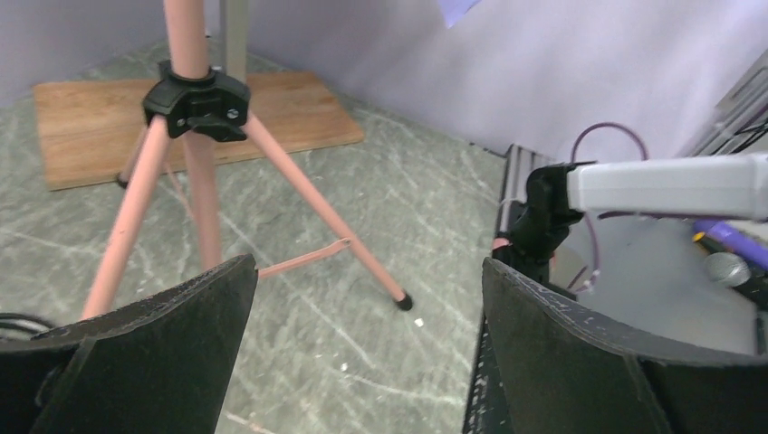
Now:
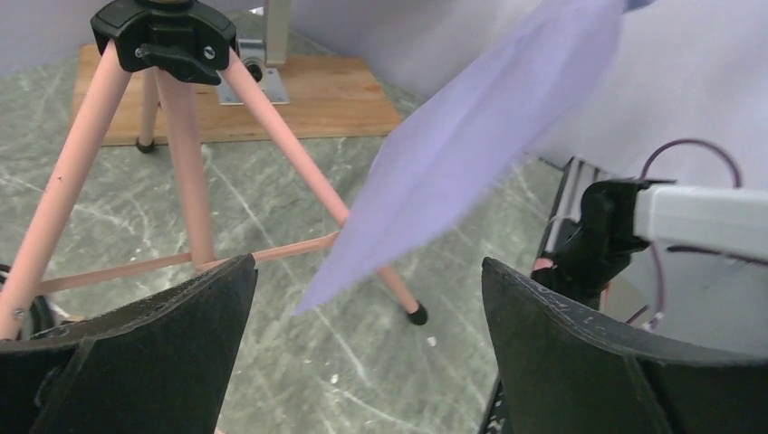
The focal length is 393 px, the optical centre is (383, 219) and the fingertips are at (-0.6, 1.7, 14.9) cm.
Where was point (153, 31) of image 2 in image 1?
[192, 105]
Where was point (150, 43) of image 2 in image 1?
[193, 116]
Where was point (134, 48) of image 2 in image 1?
[177, 119]
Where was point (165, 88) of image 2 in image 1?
[191, 143]
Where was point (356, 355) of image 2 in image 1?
[358, 344]
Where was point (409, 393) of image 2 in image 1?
[408, 368]
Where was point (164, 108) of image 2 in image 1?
[188, 159]
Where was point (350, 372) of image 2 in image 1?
[357, 359]
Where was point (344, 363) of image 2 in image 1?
[350, 352]
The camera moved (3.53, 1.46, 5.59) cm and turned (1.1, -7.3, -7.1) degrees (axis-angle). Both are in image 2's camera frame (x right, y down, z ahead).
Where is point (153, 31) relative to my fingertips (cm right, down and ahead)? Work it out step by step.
In image 1: (192, 105)
Lens distortion: small
With the camera's turn undone = (192, 105) rotated by (-1.1, 7.3, 7.1) degrees = (265, 100)
Parallax in x = 265 - 153 = 112 px
Pixels from centre = 265 - 383 = -118 px
Depth = (focal length × move right - pixels from centre × move ahead) / parallax = (393 × 3.53 - (-118) × 5.59) / 112 = (1387.29 - (-659.62)) / 112 = 2046.91 / 112 = 18.3 cm
Right of the camera ≈ -10.9 cm
Down from the camera ≈ -8.9 cm
From the fingertips = (right, down, depth) - fingertips = (-10.9, -8.9, 18.3) - (-0.6, 1.7, 14.9) = (-10.3, -10.6, 3.4) cm
Between the fingers? no
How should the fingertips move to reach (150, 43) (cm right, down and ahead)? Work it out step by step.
In image 1: (193, 116)
Lens distortion: small
With the camera's turn undone = (193, 116) rotated by (-1.1, 7.3, 7.1) degrees = (265, 110)
Parallax in x = 265 - 150 = 115 px
Pixels from centre = 265 - 383 = -118 px
Depth = (focal length × move right - pixels from centre × move ahead) / parallax = (393 × 3.53 - (-118) × 5.59) / 115 = (1387.29 - (-659.62)) / 115 = 2046.91 / 115 = 17.8 cm
Right of the camera ≈ -10.7 cm
Down from the camera ≈ -8.1 cm
From the fingertips = (right, down, depth) - fingertips = (-10.7, -8.1, 17.8) - (-0.6, 1.7, 14.9) = (-10.1, -9.8, 2.9) cm
Between the fingers? no
